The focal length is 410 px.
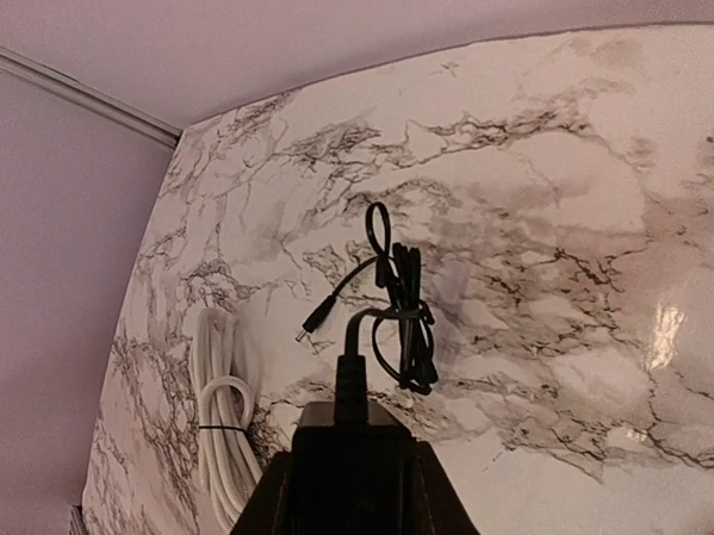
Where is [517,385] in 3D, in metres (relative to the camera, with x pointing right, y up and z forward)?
(0.072, -0.052, 0.168)

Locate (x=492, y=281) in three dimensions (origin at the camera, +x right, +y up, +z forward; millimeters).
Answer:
(65, -7, 191)

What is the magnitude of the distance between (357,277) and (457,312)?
0.240 ft

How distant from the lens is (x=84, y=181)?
0.556 meters

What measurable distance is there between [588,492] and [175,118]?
0.676 metres

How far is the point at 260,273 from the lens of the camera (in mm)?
322

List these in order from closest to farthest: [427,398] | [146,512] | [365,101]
[427,398], [365,101], [146,512]

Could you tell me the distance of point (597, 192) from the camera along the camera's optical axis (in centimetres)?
16.5

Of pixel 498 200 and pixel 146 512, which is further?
pixel 146 512

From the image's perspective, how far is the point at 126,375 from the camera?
47.5 cm

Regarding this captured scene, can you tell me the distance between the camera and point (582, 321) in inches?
6.17

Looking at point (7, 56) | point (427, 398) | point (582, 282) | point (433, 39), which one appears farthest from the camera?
point (7, 56)

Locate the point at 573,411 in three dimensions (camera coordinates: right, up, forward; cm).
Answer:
(9.0, -6.0, 14.8)

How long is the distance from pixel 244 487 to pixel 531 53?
12.94 inches

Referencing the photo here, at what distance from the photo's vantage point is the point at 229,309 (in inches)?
13.37

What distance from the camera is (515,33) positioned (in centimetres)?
22.0

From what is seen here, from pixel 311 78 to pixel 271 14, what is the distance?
0.293 ft

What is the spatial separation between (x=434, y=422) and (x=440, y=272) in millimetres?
77

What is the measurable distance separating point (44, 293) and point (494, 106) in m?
0.669

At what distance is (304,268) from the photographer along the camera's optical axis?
0.287 metres

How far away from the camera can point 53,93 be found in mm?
488

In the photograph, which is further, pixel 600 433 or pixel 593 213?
pixel 593 213

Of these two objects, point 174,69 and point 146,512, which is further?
point 174,69
